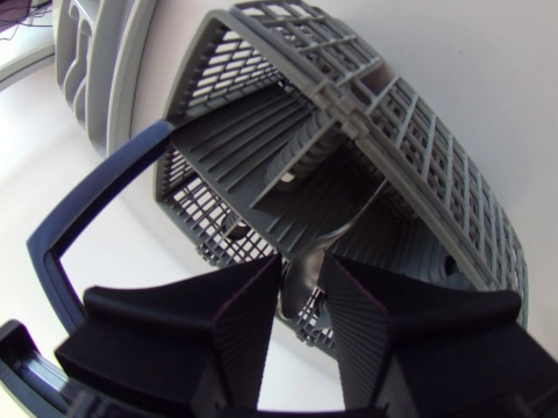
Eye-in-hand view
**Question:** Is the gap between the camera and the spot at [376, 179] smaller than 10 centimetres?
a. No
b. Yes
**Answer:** a

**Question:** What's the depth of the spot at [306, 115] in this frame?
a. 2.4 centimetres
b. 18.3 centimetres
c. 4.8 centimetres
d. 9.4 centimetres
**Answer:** b

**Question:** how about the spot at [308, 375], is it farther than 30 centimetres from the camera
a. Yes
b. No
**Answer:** a

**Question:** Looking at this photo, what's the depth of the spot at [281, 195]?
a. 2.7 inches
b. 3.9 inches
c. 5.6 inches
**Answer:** c

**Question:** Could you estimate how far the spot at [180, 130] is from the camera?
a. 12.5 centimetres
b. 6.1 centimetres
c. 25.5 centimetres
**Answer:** a

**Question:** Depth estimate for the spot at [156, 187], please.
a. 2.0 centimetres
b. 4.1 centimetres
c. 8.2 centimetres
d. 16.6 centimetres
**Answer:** d

